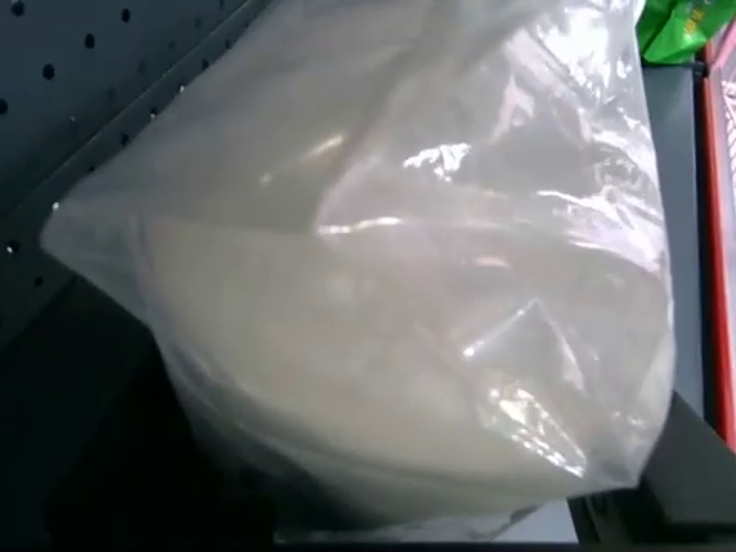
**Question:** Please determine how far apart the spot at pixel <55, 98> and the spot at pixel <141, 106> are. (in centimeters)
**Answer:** Straight line: 5.0 cm.

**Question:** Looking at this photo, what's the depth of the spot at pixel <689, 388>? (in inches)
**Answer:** 8.7 in from the camera.

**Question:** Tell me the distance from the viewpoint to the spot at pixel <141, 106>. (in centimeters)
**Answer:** It's roughly 24.2 cm from the lens.

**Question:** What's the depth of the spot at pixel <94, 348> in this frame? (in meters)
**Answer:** It's about 0.218 m away.

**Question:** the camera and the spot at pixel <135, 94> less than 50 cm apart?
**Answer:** yes

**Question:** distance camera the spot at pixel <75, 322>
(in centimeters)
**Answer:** The depth is 22.3 cm.

